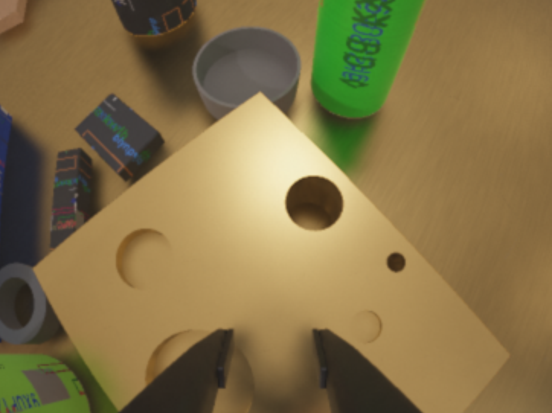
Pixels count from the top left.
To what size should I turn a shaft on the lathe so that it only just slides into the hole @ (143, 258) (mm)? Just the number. 29
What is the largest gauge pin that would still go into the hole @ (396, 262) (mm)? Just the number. 10
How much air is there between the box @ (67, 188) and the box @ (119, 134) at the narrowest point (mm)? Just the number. 5
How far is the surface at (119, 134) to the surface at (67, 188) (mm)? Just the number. 47
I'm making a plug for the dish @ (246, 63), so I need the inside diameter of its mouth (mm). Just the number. 64
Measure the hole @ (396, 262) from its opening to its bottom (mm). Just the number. 17
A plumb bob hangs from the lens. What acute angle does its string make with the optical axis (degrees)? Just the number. 18
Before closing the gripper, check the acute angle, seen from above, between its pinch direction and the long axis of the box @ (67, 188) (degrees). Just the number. 83
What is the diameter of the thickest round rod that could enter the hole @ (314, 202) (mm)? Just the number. 28
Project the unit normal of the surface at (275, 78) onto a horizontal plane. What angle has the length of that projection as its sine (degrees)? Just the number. 0
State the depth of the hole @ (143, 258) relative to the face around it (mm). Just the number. 8
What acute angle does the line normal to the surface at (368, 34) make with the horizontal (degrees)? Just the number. 0
